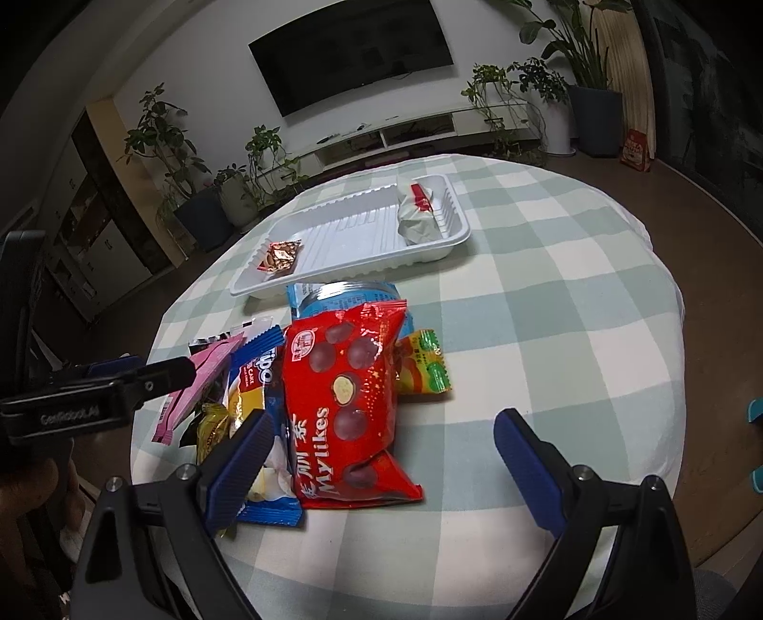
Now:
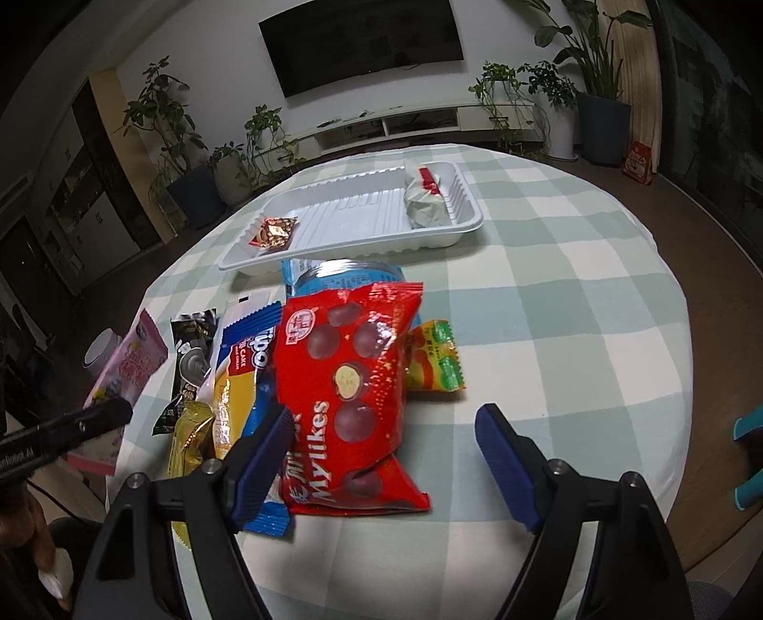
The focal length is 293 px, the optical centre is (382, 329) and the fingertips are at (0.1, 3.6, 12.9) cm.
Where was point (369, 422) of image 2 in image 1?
[362, 423]
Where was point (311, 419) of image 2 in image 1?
[314, 423]
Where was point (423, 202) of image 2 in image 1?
[413, 220]
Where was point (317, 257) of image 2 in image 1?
[319, 280]
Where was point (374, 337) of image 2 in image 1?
[364, 351]
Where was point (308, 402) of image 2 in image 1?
[312, 409]
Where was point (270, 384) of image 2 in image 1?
[277, 396]
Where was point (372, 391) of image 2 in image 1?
[363, 397]
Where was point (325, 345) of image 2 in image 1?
[324, 360]
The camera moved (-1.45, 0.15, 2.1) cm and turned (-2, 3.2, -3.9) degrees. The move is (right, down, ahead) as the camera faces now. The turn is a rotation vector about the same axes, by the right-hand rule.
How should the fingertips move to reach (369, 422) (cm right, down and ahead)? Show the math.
Same point in image 1: (362, 423)
Lens distortion: small
Without the rotation = (362, 423) rotated by (2, -3.2, 3.9) degrees = (340, 410)
Parallax in x = 340 - 369 = -29 px
Pixels from centre = 340 - 382 = -42 px
Depth = (focal length · move right - pixels from centre · move ahead) / parallax = (293 · (-1.45) - (-42) · 2.1) / (-29) = (-424.85 - (-88.2)) / (-29) = -336.65 / (-29) = 11.6 cm
Right of the camera = (x - centre x) · depth / focal length = (369 - 382) · 11.6 / 293 = -0.5 cm
Down from the camera = (y - centre y) · depth / focal length = (422 - 329) · 11.6 / 293 = 3.7 cm
From the fingertips = (right, down, depth) - fingertips = (-0.5, 3.7, 11.6) - (0.1, 3.6, 12.9) = (-0.6, 0.1, -1.3) cm
Between the fingers? yes
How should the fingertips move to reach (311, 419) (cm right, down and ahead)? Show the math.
Same point in image 1: (314, 423)
Lens distortion: small
Without the rotation = (314, 423) rotated by (2, -3.2, 3.9) degrees = (291, 408)
Parallax in x = 291 - 311 = -20 px
Pixels from centre = 291 - 382 = -91 px
Depth = (focal length · move right - pixels from centre · move ahead) / parallax = (293 · (-1.45) - (-91) · 2.1) / (-20) = (-424.85 - (-191.1)) / (-20) = -233.75 / (-20) = 11.7 cm
Right of the camera ≈ -3.0 cm
Down from the camera ≈ 3.8 cm
From the fingertips = (right, down, depth) - fingertips = (-3.0, 3.8, 11.7) - (0.1, 3.6, 12.9) = (-3.1, 0.2, -1.2) cm
Between the fingers? maybe
